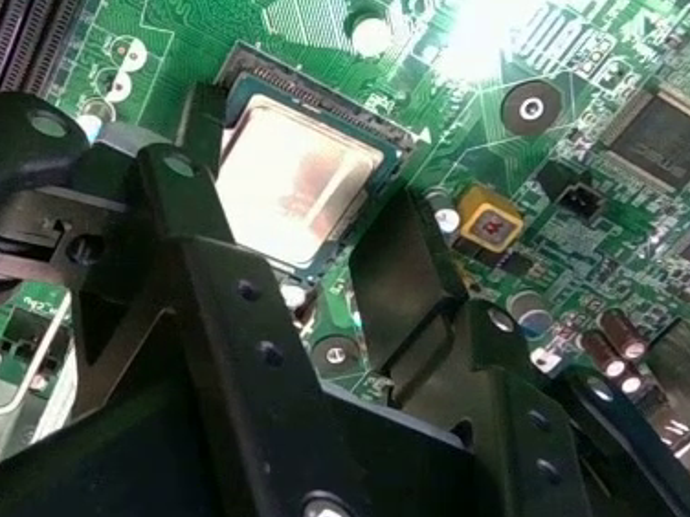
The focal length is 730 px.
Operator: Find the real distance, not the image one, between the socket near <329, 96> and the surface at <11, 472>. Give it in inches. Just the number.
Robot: 4.0
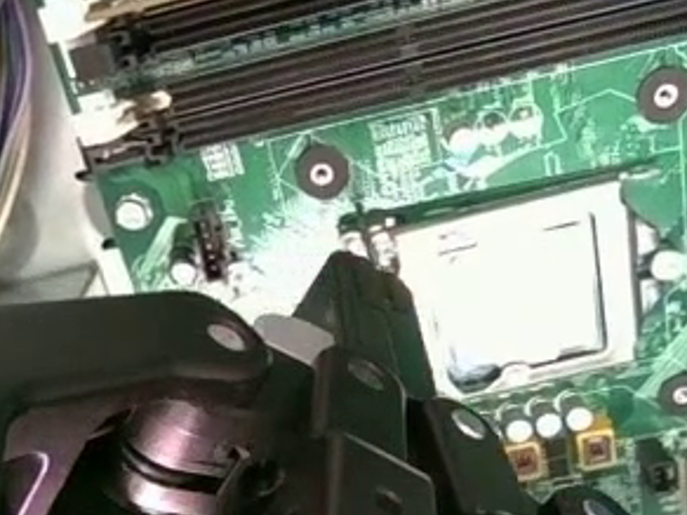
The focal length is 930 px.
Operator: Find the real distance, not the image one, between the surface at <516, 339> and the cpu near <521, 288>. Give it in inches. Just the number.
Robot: 0.5
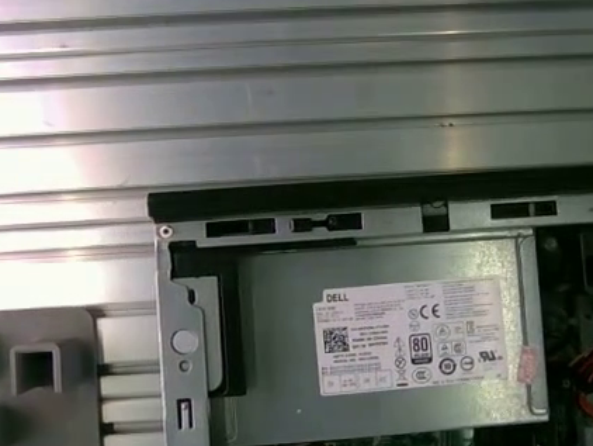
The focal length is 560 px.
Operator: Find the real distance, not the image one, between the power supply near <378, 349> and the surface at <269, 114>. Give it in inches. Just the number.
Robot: 8.6
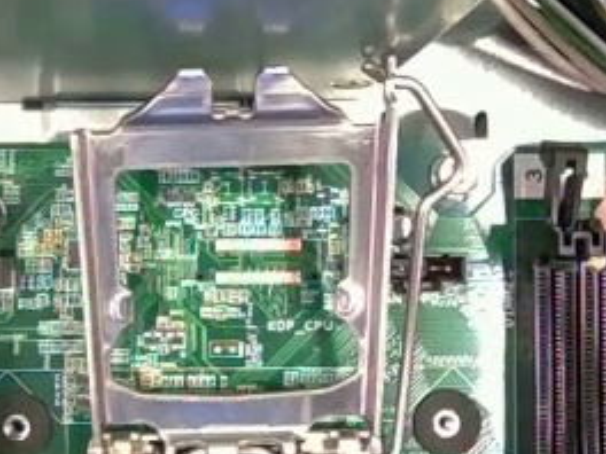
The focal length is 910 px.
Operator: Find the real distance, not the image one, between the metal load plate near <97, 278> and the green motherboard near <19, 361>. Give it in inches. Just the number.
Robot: 1.1
